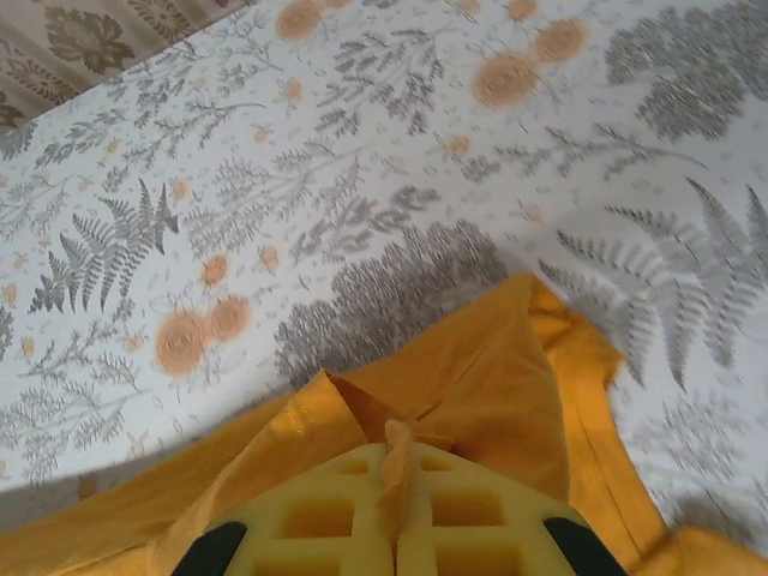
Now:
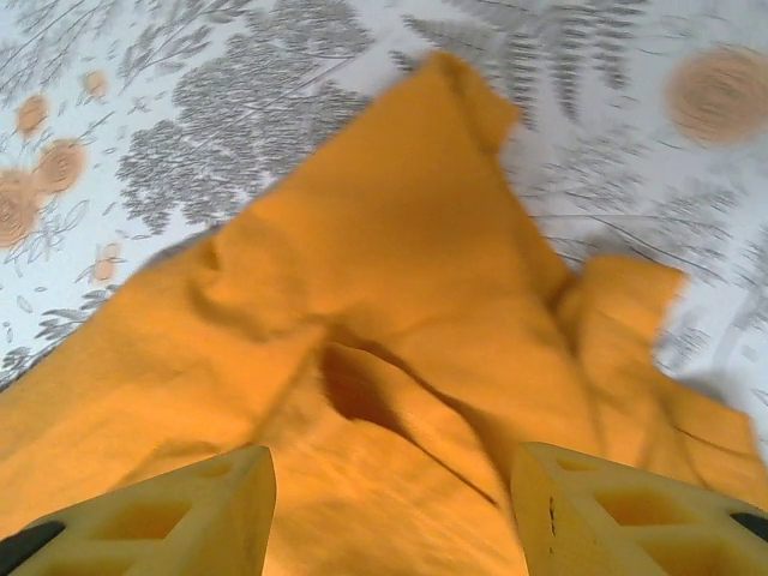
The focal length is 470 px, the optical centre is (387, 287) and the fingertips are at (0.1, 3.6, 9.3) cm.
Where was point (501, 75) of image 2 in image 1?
[616, 330]
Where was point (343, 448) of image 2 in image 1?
out of view
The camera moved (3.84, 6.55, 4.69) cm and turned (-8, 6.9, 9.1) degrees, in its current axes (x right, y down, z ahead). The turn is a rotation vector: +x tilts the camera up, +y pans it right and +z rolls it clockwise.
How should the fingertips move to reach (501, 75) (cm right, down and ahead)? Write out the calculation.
Match in image 1: (616, 330)
Lens distortion: small
Corrected for the turn = (616, 330) rotated by (8, -6.9, -9.1) degrees = (549, 233)
Disparity in y = 233 − 75 = 158 px
Pixels from centre = 233 − 287 = -54 px
Depth = (focal length × move down − pixels from centre × move ahead) ÷ disparity = (470 × 6.55 − (-54) × 4.69) ÷ 158 = (3078.5 − (-253.26)) ÷ 158 = 3331.76 ÷ 158 = 21.1 cm
Right of the camera = (x − centre x) × depth ÷ focal length = (501 − 387) × 21.1 ÷ 470 = 5.1 cm
Down from the camera = (y − centre y) × depth ÷ focal length = (75 − 287) × 21.1 ÷ 470 = -9.5 cm
Offset = (right, down, depth) − fingertips = (5.1, -9.5, 21.1) − (0.1, 3.6, 9.3) = (5.0, -13.1, 11.8) cm
Would the fingertips close on that exact spot? no
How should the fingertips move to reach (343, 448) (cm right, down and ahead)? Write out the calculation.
Match in image 1: out of view, so can't triangulate
Depth by eye ≈ 18.1 cm
Right of the camera = (x − centre x) × depth ÷ focal length = (343 − 387) × 18.1 ÷ 470 = -1.7 cm
Down from the camera = (y − centre y) × depth ÷ focal length = (448 − 287) × 18.1 ÷ 470 = 6.2 cm
Offset = (right, down, depth) − fingertips = (-1.7, 6.2, 18.1) − (0.1, 3.6, 9.3) = (-1.8, 2.6, 8.8) cm
Would the fingertips close on that exact spot? no
